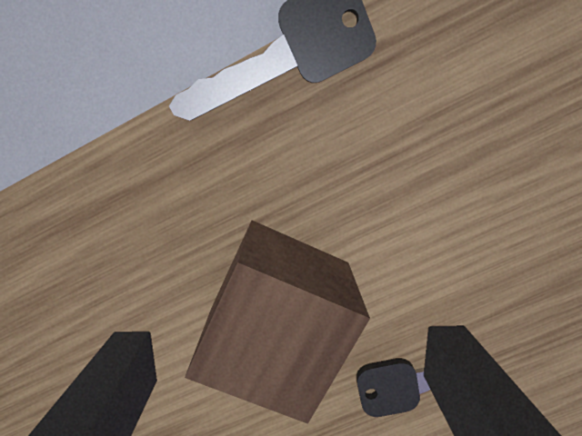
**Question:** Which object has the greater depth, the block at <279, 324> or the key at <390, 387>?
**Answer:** The key

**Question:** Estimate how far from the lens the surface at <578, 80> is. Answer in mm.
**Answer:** 98 mm

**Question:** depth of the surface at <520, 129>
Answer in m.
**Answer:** 0.101 m

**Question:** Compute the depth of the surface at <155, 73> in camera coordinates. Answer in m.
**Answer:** 0.097 m

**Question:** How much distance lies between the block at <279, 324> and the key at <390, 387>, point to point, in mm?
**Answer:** 59 mm

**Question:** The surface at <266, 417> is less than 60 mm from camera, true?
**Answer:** No

